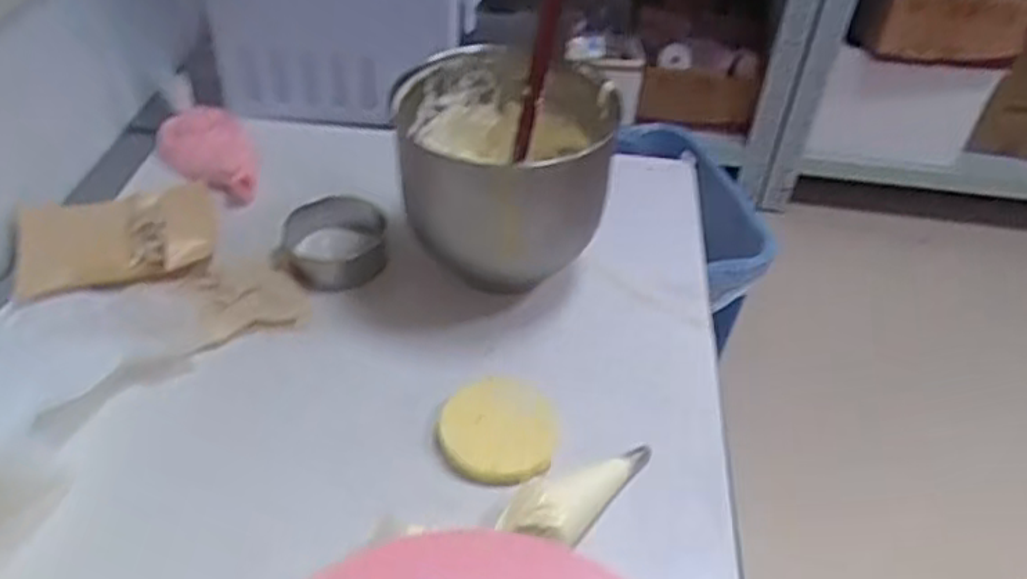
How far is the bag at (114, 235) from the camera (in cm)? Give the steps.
Endpoints: (16, 255), (217, 225)
Physical size ≈ 22.4 cm
Apparent size = √((217 - 16)² + (255 - 225)²) = 203 px
Focal length ≈ 820 px
Distance = focal length × physical size / apparent size = 820 × 22.4 / 203 = 90.5 cm
